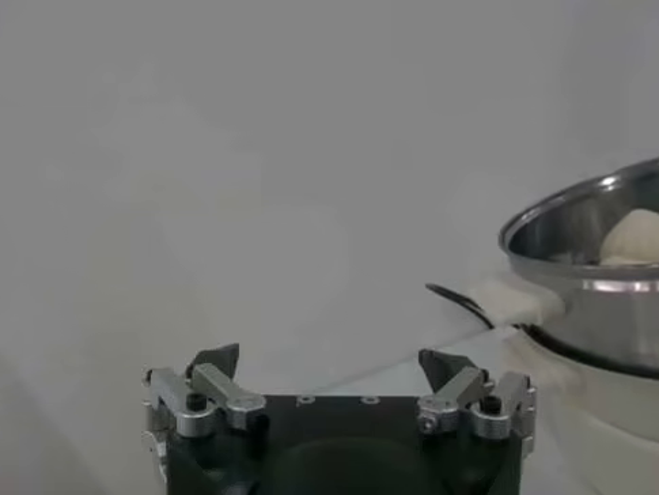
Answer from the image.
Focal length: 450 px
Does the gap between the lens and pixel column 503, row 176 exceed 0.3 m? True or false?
true
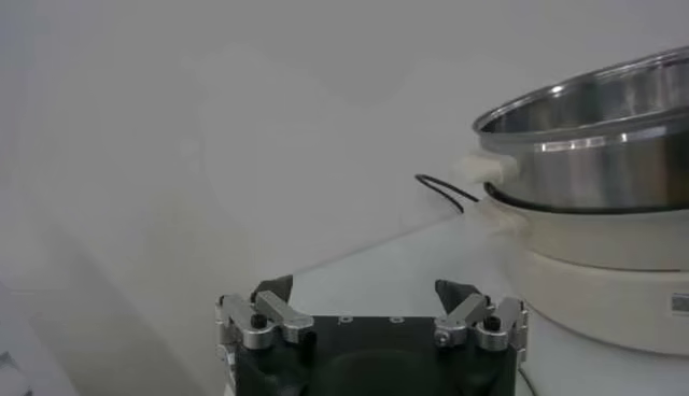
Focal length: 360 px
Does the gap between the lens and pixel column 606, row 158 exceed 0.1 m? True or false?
true
